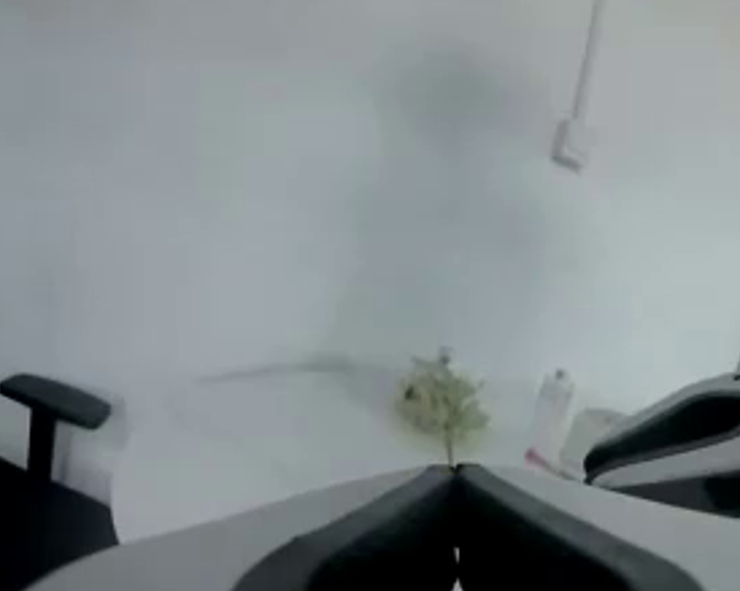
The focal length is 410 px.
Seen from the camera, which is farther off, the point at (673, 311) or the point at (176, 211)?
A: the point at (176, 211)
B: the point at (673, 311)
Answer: B
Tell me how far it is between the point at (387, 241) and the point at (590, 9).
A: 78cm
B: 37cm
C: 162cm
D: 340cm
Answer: A
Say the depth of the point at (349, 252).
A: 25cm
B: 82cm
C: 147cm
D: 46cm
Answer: B
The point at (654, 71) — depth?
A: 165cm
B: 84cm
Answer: B
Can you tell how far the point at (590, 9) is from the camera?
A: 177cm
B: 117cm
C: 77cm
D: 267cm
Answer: C
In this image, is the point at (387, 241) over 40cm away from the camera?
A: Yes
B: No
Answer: A
